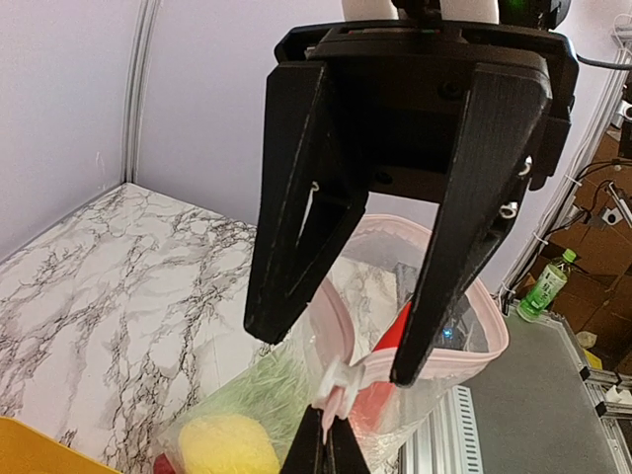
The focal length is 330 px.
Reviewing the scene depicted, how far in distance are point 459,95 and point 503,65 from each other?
16 millimetres

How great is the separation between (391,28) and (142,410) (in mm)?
426

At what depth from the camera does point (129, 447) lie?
0.28 meters

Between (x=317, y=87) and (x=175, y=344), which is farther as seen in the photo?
(x=175, y=344)

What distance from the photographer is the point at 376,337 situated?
1.803ft

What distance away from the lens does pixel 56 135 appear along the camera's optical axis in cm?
48.1

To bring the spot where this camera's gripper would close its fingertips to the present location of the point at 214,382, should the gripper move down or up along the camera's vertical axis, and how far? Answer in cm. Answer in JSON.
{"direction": "down", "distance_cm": 12.7}

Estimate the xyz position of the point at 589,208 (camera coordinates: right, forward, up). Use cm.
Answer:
(65.3, 63.3, 8.5)

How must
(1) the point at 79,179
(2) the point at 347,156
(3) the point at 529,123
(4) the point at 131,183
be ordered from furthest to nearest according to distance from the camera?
(4) the point at 131,183 → (1) the point at 79,179 → (2) the point at 347,156 → (3) the point at 529,123

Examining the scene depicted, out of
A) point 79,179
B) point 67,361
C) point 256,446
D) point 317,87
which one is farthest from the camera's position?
point 79,179

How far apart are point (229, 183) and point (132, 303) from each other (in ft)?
1.25

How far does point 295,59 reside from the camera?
0.11m

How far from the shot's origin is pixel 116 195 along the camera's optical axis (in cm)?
67.8

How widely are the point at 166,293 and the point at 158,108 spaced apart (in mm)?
462

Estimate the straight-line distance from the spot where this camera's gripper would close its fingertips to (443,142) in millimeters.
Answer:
94

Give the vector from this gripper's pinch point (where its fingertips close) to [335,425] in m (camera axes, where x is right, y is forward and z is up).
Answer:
(0.002, -0.015, 0.006)

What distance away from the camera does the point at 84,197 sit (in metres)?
0.62

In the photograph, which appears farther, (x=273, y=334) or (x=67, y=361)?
(x=67, y=361)

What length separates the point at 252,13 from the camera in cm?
55.6

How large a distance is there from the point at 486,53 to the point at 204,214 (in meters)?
0.72

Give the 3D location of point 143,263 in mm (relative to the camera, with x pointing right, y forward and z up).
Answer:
(-315, 531, -34)

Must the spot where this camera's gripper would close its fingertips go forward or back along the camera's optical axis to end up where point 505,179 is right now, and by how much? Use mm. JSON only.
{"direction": "back", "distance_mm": 28}

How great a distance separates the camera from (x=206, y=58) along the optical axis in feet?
2.01

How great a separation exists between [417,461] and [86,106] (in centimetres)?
85.6

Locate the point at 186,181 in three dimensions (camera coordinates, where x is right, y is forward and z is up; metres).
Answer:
(-0.331, 0.758, 0.152)

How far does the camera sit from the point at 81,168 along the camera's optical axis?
0.59m

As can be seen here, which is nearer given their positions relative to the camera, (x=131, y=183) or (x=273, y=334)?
(x=273, y=334)
